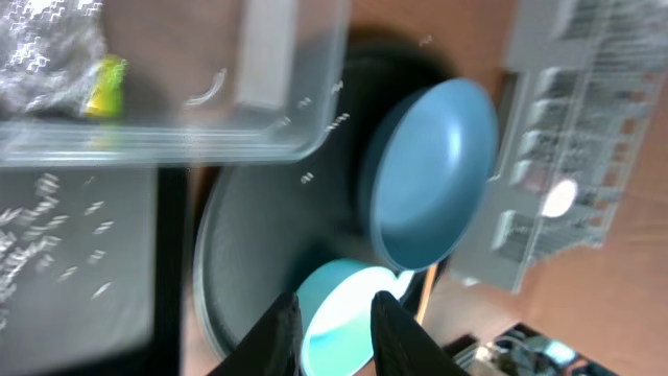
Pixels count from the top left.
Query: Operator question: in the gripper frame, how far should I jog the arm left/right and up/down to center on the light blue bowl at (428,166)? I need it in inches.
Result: Move 4.3 in to the right and 3.2 in down.
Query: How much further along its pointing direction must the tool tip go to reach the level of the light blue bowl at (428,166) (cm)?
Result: Still 30.3 cm.
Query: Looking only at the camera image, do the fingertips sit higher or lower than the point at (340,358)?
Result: The fingertips are higher in the camera image.
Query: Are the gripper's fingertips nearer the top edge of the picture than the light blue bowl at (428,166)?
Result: No.
